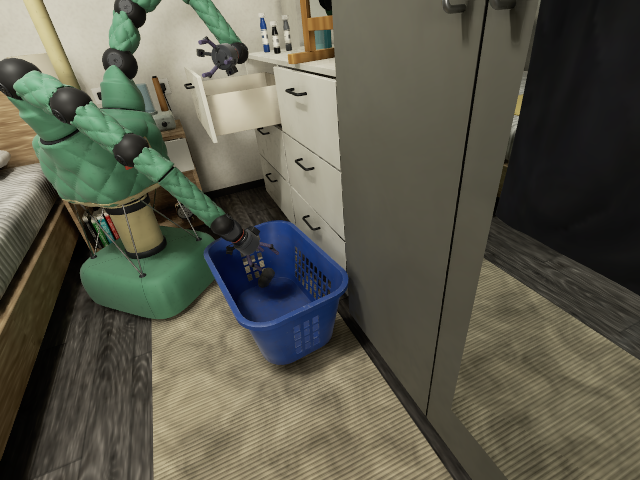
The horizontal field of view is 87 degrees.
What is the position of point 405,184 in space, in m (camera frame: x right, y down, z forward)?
(0.179, -0.116, 0.713)

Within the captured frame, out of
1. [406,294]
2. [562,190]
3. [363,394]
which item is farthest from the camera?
[363,394]

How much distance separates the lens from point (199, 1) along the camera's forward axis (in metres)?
1.257

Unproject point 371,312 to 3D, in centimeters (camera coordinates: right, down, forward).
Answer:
(16.6, 23.4, 109.7)

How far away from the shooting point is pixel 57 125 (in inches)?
41.67

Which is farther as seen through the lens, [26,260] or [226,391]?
[26,260]

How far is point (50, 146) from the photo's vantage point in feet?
3.548

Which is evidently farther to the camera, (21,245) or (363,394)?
(21,245)

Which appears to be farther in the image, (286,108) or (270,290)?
(270,290)

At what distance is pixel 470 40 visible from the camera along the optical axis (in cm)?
46.9

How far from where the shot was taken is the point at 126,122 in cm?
121.7

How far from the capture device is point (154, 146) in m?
1.303

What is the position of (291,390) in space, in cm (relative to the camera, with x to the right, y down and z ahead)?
(-9.2, 48.6, 109.8)

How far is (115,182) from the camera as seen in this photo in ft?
3.870

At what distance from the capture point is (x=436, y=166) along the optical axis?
1.994 ft

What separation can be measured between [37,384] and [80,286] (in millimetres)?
576

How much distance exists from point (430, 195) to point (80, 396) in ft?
4.263

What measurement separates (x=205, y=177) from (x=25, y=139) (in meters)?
0.947

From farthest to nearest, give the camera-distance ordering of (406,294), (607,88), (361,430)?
(361,430), (406,294), (607,88)

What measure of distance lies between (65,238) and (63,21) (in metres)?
1.082

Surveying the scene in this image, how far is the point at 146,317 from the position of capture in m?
1.418

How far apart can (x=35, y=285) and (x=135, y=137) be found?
0.762m

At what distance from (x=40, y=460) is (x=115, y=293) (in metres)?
0.589
